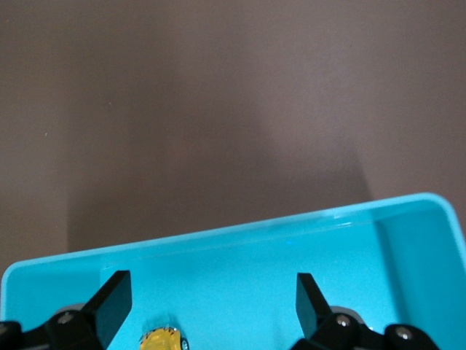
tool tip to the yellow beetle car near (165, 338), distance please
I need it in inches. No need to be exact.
Distance is 6in.
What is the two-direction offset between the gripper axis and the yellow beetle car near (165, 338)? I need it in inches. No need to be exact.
Shift 2in left and 4in down.
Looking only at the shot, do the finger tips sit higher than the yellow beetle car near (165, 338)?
Yes.
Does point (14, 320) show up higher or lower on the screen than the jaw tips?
In the photo, point (14, 320) appears lower than the jaw tips.
